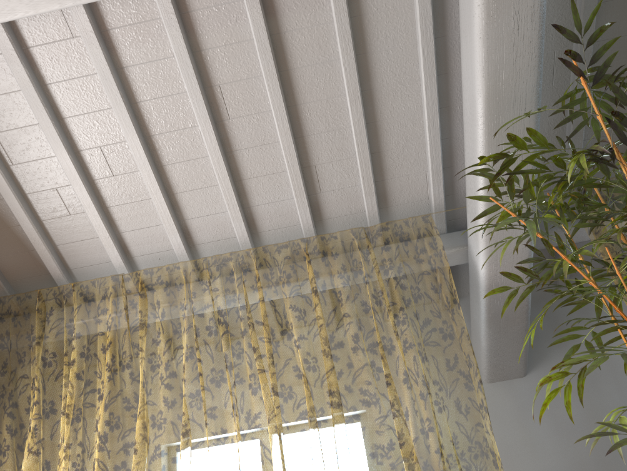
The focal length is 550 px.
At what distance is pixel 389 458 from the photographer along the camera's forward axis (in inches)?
383

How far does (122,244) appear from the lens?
12.0 feet

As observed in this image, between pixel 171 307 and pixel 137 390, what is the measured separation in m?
2.07

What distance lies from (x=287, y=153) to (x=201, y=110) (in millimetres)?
552

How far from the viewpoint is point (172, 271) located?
12383mm

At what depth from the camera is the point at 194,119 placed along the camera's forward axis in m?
3.19

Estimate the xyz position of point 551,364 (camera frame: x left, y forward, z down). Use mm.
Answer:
(-1644, 3834, 893)

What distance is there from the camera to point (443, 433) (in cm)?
929

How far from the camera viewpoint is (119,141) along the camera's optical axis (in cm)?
324

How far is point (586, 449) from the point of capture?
3.57m

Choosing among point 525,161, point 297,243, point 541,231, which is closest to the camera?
point 525,161

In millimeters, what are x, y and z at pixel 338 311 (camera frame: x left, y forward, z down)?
(-503, 11151, 1521)

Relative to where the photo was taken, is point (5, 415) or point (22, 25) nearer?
point (22, 25)

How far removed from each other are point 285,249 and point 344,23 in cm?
889

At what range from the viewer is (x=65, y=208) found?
11.4 ft

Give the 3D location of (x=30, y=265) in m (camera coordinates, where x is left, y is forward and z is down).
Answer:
(1.90, 3.72, 0.20)

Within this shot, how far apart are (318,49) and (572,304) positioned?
180 cm

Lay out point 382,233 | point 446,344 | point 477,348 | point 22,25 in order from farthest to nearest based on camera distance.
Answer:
point 382,233
point 446,344
point 477,348
point 22,25

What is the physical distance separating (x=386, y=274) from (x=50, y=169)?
7879 millimetres

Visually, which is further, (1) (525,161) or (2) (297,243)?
(2) (297,243)

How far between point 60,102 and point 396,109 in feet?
6.21

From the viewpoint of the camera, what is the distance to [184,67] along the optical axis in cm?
295

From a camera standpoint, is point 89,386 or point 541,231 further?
point 89,386
